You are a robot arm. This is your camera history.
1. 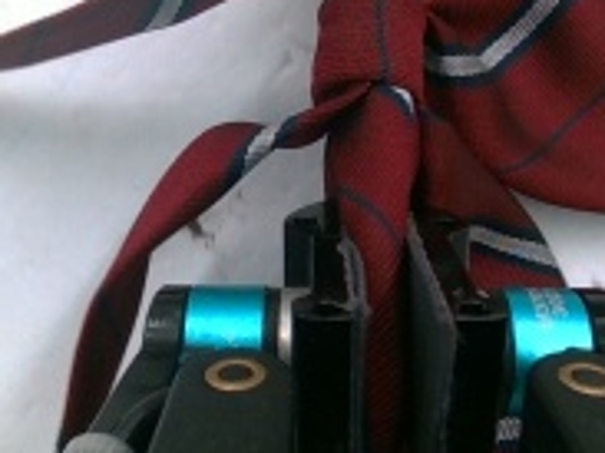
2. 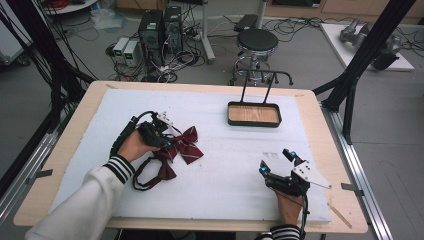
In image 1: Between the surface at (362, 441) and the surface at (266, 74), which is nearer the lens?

The surface at (362, 441) is closer.

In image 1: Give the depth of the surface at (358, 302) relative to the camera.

Maybe 8.2 centimetres.

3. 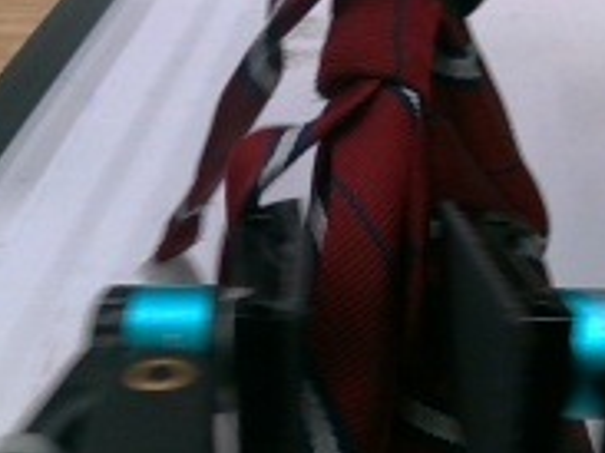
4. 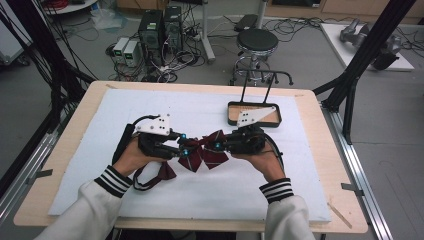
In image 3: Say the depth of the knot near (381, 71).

9.5 centimetres, roughly.

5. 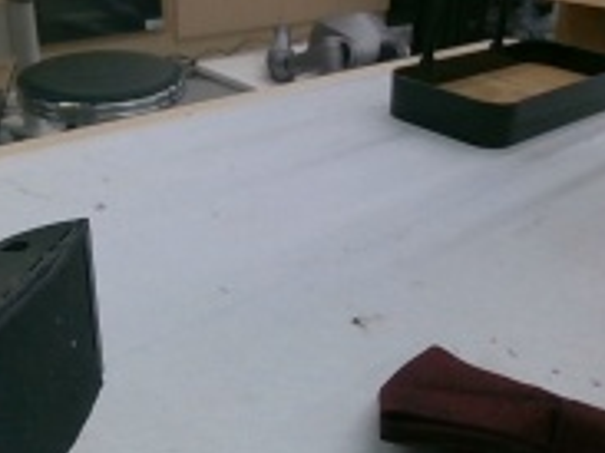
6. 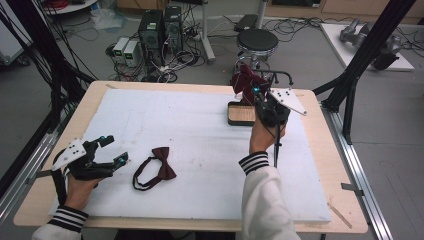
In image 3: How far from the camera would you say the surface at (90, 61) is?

Roughly 37.7 centimetres from the viewpoint.

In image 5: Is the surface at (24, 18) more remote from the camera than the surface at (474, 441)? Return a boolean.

true

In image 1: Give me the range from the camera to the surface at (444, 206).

I'd say 10.3 centimetres.

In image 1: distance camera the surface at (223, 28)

Around 14.3 centimetres.

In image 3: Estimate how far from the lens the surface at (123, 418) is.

Close to 6.6 centimetres.

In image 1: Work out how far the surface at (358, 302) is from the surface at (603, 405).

Best guess: 2.8 centimetres.

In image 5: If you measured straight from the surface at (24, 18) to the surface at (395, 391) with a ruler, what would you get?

The distance is about 195.5 centimetres.

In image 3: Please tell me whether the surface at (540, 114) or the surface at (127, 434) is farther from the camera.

My answer is the surface at (540, 114).

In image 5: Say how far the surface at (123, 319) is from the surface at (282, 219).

It's about 10.8 centimetres.

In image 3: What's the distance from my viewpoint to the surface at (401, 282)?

It's 9.4 centimetres away.

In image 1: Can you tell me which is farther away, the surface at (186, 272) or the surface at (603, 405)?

The farther one is the surface at (186, 272).

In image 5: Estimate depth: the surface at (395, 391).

Depth: 21.7 centimetres.

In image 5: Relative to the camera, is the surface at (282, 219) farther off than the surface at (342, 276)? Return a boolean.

true

